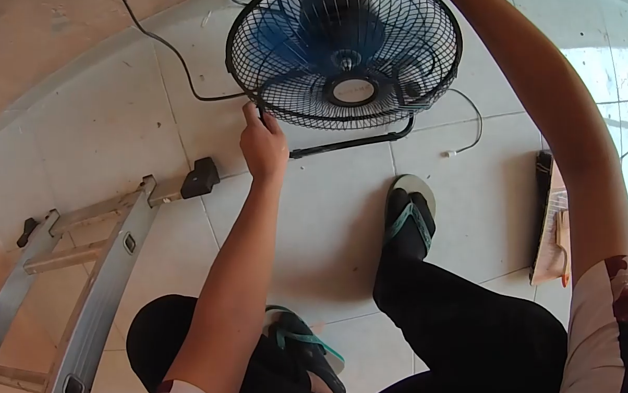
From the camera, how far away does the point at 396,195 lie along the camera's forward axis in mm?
616

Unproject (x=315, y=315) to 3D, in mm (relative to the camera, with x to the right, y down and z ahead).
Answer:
(8, 283, 732)

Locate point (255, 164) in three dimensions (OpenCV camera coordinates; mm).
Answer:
(-97, -54, 534)

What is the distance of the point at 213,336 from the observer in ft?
0.994

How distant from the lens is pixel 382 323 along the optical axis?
751 mm

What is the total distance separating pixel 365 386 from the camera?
82.5 cm

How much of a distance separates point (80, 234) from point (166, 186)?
0.312m

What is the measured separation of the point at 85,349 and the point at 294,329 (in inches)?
18.99

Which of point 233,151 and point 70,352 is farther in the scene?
point 233,151

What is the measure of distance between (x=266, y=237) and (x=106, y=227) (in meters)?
0.421

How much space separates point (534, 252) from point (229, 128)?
807 millimetres

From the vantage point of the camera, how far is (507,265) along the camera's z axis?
70.4cm

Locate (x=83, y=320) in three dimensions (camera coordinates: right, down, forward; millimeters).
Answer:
(-285, 151, 303)

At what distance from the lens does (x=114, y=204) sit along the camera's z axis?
58.6cm

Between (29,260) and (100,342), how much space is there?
345 mm

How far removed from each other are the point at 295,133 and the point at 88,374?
19.95 inches

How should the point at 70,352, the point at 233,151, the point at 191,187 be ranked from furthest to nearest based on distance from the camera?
the point at 233,151, the point at 191,187, the point at 70,352

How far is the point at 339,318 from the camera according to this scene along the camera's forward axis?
2.380 ft

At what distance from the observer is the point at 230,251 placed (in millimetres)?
400

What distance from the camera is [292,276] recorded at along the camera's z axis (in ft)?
2.274

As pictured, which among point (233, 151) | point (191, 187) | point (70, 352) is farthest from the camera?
point (233, 151)
